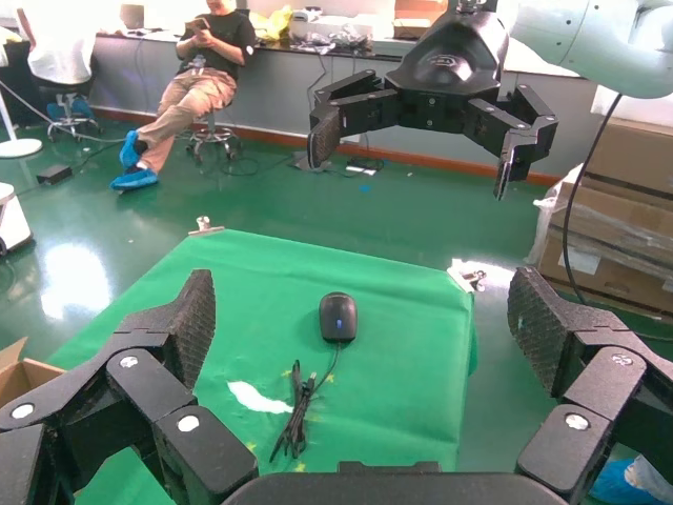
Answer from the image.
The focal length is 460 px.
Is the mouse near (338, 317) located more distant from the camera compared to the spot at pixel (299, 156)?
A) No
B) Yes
A

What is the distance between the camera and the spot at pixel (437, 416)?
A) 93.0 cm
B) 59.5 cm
B

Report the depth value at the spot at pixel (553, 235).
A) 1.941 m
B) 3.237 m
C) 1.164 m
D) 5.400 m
A

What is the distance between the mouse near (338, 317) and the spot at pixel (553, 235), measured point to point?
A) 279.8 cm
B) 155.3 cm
B

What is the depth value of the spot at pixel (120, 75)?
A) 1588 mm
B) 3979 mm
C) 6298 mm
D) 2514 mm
B

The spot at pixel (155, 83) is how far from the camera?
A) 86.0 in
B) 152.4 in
B

